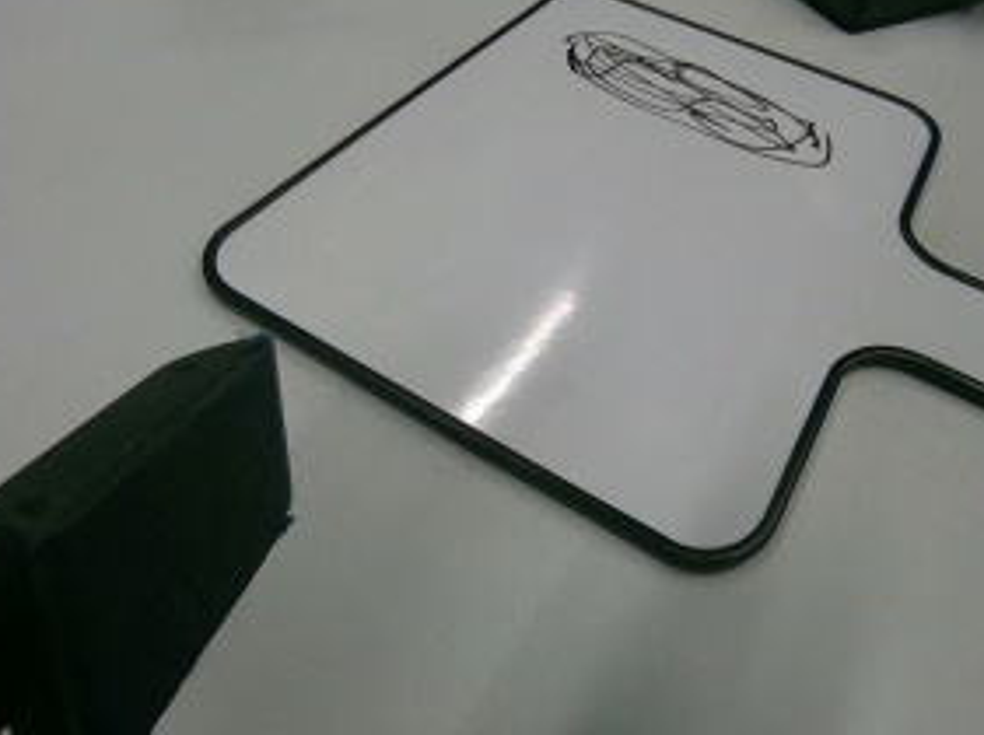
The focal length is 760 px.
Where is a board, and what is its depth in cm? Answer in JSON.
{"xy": [576, 295], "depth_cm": 20.3}
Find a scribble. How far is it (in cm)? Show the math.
Pixel: (698, 92)
Endpoints: (564, 43), (832, 154)
Apparent size = √((832 − 564)² + (154 − 43)²) = 290 px
Physical size ≈ 10.8 cm
Depth = focal length × physical size / apparent size = 760 × 10.8 / 290 = 28.3 cm
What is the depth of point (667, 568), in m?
0.157
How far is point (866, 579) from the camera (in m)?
0.159
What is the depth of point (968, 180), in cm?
25.6
